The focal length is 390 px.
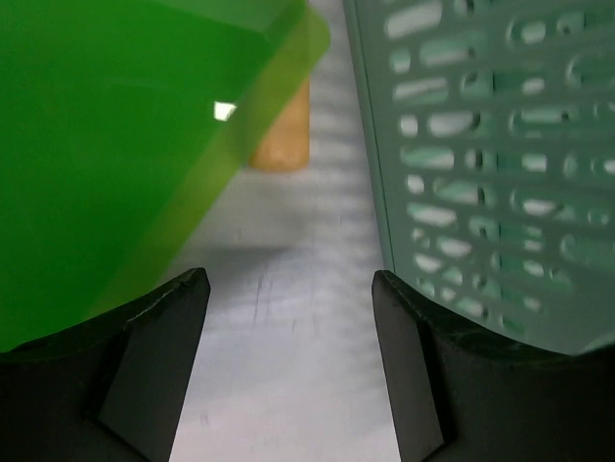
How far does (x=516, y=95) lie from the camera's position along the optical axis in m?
0.107

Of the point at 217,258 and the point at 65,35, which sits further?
the point at 217,258

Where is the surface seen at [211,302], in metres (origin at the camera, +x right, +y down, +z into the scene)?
(-0.039, 0.029, 0.156)

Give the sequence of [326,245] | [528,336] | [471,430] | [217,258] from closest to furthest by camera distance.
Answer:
[471,430]
[528,336]
[217,258]
[326,245]

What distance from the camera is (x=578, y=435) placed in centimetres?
4.4

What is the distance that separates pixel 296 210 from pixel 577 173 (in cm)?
10.0

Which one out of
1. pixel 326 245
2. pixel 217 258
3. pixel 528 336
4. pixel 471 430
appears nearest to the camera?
pixel 471 430

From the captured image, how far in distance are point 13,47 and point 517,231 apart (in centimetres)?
16.0

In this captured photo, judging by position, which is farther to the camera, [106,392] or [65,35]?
[65,35]

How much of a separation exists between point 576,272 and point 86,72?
0.519 ft

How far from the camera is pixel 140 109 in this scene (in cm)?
12.9

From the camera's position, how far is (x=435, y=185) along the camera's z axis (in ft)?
0.472

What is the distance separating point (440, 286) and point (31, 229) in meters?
0.151

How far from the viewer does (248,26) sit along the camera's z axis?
140 millimetres

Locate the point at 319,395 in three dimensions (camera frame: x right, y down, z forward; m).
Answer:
(0.006, 0.084, 0.193)

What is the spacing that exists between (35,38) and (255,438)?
7.02 inches

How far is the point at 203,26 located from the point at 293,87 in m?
0.039

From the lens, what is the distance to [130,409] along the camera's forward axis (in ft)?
0.283

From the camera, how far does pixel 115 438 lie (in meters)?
0.080

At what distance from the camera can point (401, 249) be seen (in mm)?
175

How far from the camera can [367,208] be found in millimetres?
184

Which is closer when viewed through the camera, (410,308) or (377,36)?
(410,308)

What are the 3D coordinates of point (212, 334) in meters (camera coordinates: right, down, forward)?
(-0.040, 0.043, 0.159)
